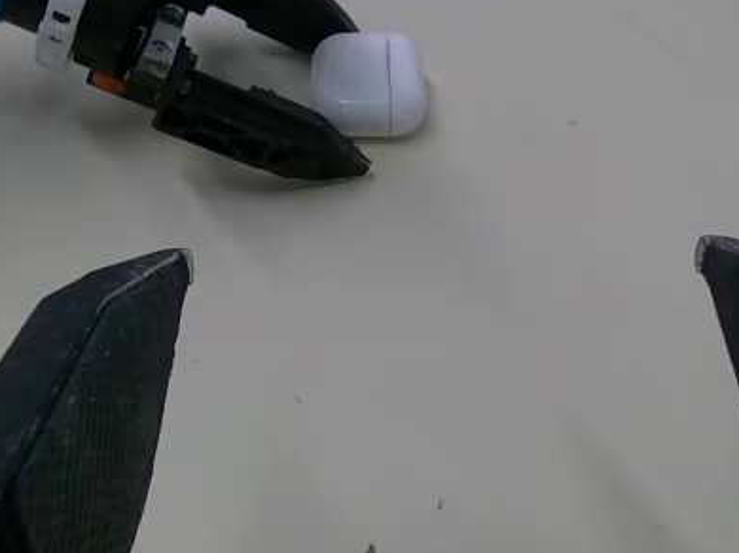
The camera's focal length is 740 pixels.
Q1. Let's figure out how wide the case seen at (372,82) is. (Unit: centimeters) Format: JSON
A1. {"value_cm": 4}

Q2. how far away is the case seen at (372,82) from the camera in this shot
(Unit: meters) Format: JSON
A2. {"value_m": 0.28}

